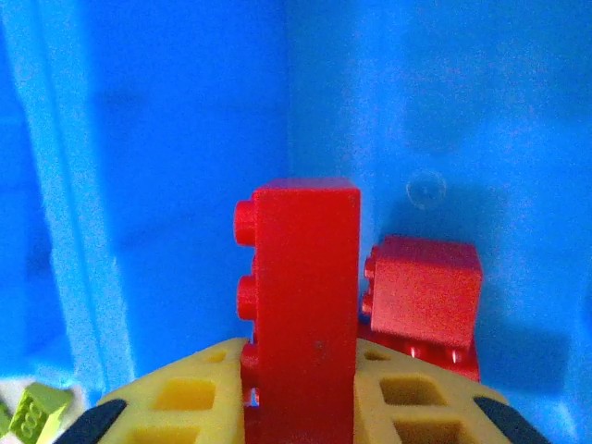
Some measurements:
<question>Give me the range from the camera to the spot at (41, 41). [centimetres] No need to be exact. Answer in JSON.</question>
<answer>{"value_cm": 8}</answer>
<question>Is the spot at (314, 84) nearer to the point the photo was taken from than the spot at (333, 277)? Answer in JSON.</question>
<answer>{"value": false}</answer>
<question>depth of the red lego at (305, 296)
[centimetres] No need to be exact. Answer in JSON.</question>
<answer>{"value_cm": 7}</answer>
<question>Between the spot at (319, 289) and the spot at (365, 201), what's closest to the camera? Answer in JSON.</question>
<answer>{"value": "spot at (319, 289)"}</answer>
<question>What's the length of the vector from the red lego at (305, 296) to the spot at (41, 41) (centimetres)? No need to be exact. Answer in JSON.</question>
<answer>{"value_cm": 8}</answer>
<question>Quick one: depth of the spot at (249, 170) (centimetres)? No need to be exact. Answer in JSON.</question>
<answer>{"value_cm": 14}</answer>
